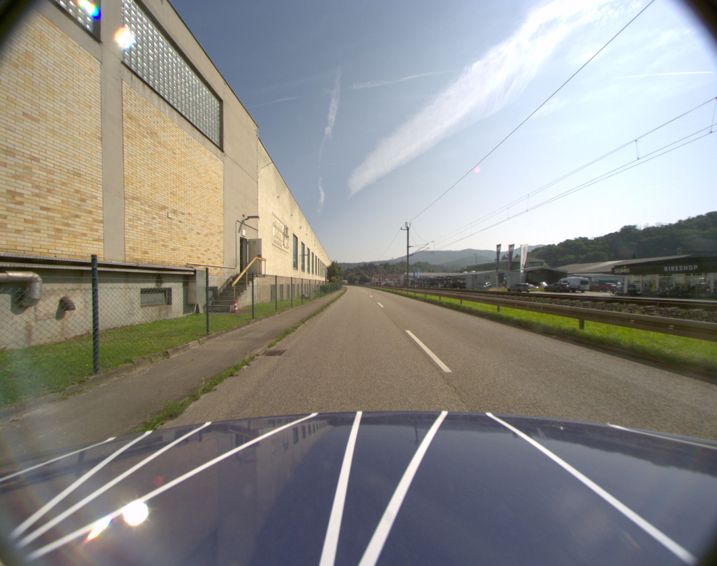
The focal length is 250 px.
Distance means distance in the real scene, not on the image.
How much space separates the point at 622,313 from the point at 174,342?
1491 centimetres

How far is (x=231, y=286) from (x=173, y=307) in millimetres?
3546

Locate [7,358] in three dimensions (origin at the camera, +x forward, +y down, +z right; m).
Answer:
(4.79, 1.38, -6.71)

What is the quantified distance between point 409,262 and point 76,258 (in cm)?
4097

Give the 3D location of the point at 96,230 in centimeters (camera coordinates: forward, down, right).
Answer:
(641, -140, -669)

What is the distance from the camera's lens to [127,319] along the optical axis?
23.5 ft

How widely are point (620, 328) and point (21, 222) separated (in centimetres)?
1271

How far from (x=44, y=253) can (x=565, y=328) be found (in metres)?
13.3

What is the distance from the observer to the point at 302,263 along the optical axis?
33442 millimetres

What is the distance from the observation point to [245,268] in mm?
14135

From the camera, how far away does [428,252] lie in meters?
43.3

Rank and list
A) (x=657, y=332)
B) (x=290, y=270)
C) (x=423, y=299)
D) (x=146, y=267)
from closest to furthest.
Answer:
1. (x=657, y=332)
2. (x=146, y=267)
3. (x=423, y=299)
4. (x=290, y=270)

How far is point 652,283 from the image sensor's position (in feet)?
100

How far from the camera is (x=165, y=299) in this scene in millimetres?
8678

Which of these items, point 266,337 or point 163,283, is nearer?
point 266,337

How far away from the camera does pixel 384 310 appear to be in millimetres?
14971

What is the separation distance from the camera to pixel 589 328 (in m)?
7.61

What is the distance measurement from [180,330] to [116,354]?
251cm

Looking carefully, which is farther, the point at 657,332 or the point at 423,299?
the point at 423,299

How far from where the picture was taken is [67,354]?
5013 mm

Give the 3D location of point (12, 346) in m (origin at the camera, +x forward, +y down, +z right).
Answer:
(4.90, 1.19, -6.77)

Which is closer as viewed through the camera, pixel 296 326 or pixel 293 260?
pixel 296 326

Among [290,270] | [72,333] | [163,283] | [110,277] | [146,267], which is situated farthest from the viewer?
[290,270]
